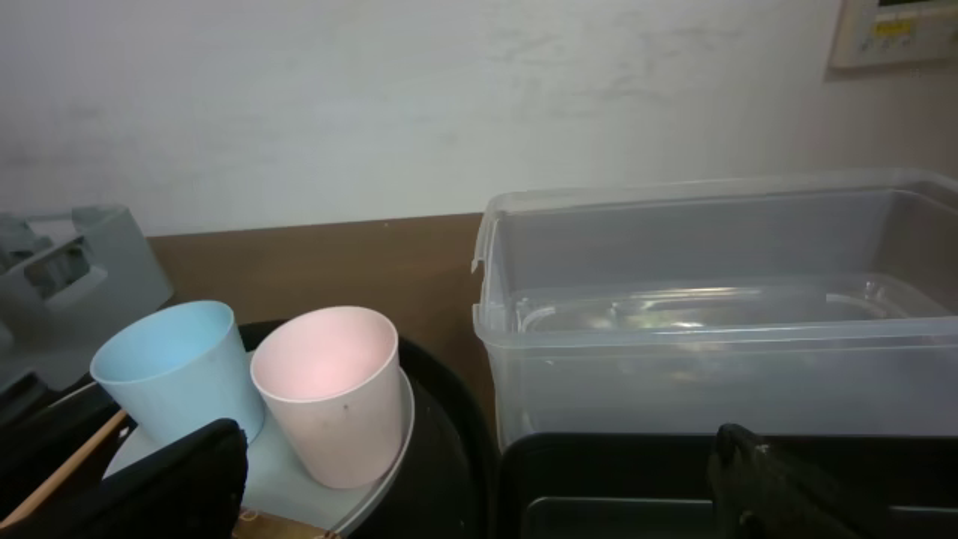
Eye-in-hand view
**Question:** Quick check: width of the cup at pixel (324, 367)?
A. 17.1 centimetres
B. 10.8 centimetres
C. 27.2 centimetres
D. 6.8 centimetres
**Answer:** D.

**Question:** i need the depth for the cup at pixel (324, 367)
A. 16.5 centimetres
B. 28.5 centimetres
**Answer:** B.

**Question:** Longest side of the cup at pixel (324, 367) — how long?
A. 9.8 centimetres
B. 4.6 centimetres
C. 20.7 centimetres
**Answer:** A.

